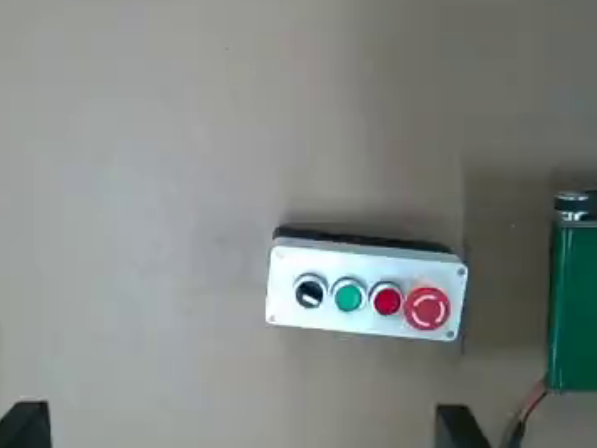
- the red button at pixel (426, 310) left-right relation to gripper: right
- the green button at pixel (348, 295) lateral displacement from the fingertips: 0.06 m right
- camera-to-green button at pixel (348, 295) distance: 0.55 m
